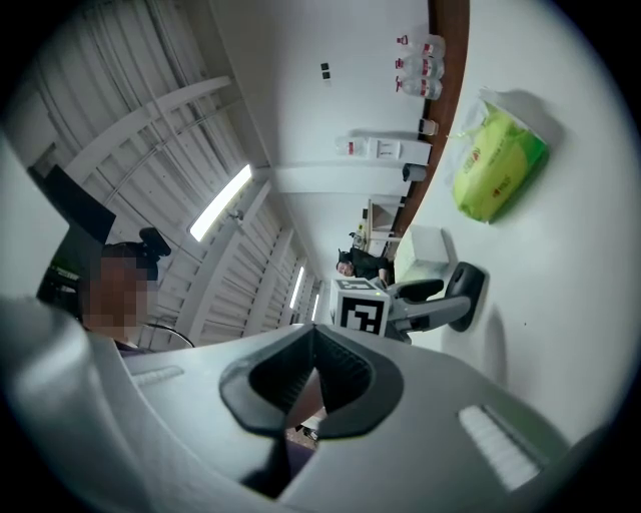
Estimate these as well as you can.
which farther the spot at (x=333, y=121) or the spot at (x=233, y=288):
The spot at (x=233, y=288).
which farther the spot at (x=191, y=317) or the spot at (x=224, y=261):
The spot at (x=224, y=261).
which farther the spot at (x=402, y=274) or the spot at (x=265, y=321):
The spot at (x=265, y=321).
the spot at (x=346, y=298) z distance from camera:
0.2 meters.
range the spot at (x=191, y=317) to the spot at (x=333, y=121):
3.3 meters.
